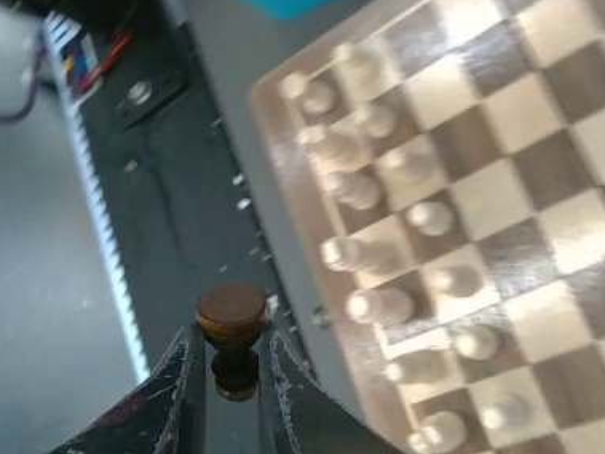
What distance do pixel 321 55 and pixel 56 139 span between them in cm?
25.3

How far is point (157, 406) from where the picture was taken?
3.64 inches

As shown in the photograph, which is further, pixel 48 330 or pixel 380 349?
pixel 48 330

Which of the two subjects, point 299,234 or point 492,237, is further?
point 299,234

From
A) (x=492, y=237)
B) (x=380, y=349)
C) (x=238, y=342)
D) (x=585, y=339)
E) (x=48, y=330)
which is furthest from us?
(x=48, y=330)

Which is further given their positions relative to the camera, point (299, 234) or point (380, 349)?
point (299, 234)

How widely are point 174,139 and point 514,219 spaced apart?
9.38 inches

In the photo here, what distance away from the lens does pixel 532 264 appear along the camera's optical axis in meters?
0.292

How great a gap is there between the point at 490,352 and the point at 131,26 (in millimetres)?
339

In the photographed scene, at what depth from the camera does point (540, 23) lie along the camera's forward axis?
303mm

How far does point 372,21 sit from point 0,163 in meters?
0.357

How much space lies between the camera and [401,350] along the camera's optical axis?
31.8 cm

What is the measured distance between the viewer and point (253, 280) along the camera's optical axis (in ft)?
1.288

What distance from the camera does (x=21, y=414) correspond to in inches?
18.92

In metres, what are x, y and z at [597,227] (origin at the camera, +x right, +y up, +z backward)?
(0.128, -0.001, -0.281)

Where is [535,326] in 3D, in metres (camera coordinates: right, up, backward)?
(0.104, -0.045, -0.288)

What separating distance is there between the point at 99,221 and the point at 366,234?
0.738 ft

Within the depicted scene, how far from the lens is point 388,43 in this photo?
0.339 m

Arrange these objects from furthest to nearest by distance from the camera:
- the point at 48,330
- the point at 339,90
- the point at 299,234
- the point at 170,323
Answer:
the point at 48,330
the point at 170,323
the point at 299,234
the point at 339,90

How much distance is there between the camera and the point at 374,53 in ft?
1.124

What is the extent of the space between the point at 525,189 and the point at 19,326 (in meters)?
0.400

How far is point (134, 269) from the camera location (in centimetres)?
43.8

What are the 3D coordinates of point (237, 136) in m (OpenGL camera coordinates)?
(-0.043, 0.059, -0.412)
